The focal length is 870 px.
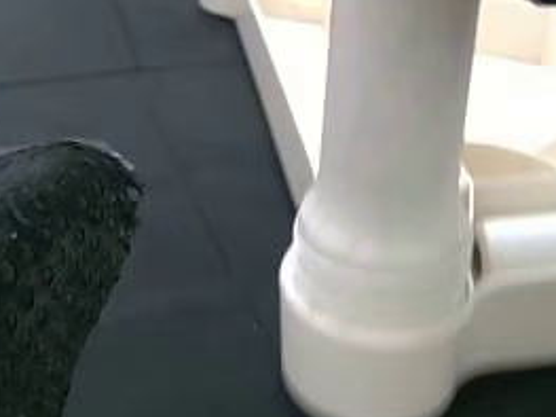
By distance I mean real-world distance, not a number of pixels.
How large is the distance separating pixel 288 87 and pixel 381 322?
0.160 m

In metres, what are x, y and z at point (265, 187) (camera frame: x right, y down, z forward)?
(-0.005, -0.010, 0.372)

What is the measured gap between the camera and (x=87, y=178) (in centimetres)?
9.0

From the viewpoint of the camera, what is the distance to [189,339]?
0.287 m

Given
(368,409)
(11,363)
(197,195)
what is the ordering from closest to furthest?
(11,363), (368,409), (197,195)

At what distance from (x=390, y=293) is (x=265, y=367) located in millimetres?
55

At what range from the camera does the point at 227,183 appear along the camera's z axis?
37.3cm

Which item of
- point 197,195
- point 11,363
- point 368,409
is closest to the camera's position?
point 11,363

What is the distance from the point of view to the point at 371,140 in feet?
0.750

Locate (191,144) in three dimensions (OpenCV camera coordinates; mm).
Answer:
(-40, -30, 403)

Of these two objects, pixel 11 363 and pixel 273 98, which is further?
pixel 273 98

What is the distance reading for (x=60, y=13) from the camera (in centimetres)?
53.9

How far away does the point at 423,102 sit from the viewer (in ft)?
0.720

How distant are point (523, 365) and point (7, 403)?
22.6 cm

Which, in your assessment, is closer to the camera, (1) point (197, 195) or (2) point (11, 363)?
(2) point (11, 363)

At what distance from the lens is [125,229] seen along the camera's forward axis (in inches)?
4.03

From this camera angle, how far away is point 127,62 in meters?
0.482

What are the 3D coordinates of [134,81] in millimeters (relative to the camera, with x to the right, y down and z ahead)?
(-77, -69, 461)

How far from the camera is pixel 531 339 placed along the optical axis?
0.267 m

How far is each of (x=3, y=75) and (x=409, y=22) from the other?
0.315 meters

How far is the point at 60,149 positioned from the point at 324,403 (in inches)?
7.01

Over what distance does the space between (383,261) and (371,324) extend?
0.73 inches
